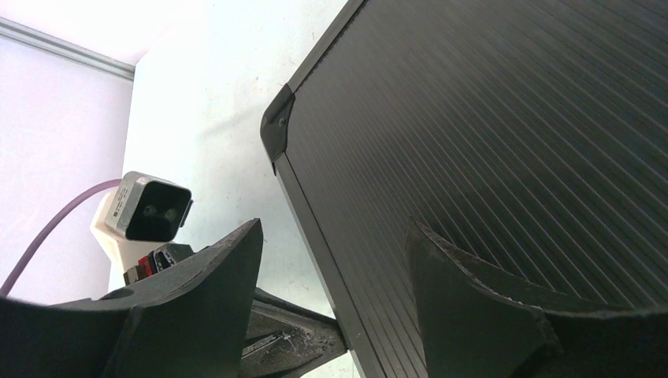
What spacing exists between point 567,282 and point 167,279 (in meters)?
0.12

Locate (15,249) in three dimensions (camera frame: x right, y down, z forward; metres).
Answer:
(-0.654, 0.122, 0.685)

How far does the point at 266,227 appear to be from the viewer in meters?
0.37

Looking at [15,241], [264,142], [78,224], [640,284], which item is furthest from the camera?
[78,224]

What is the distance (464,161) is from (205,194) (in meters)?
0.41

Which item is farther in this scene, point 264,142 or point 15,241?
point 15,241

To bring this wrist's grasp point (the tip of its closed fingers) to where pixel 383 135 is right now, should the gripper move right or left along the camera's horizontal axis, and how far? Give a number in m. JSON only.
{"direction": "right", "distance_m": 0.025}

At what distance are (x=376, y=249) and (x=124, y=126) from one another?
920 millimetres

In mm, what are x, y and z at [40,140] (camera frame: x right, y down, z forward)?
(-649, -106, 736)

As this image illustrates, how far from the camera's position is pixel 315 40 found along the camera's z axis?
0.36 metres

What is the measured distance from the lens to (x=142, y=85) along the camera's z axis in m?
0.73

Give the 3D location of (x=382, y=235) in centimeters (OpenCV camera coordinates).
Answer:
(2.2, 2.2, 16.1)

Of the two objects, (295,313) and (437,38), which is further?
(295,313)

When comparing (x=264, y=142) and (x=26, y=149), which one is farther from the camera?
(x=26, y=149)

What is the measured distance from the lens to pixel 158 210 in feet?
0.76

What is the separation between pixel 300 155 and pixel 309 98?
0.04 meters

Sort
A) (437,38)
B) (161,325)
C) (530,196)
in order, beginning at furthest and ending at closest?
(437,38) > (530,196) > (161,325)

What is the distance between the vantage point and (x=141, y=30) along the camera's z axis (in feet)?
2.35

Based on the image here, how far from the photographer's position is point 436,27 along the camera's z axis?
6.45 inches

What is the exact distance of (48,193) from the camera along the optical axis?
2.408ft

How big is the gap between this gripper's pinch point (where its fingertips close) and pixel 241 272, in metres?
0.05

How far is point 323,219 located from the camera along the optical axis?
0.624 feet

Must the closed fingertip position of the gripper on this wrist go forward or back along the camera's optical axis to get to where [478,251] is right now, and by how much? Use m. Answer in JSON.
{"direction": "back", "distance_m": 0.022}

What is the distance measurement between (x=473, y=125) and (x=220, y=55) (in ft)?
1.49

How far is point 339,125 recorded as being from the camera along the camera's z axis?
194 millimetres

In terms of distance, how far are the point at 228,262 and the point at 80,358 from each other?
0.178ft

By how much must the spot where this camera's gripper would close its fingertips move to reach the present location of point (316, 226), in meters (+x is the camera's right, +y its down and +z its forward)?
(-0.010, 0.004, 0.043)
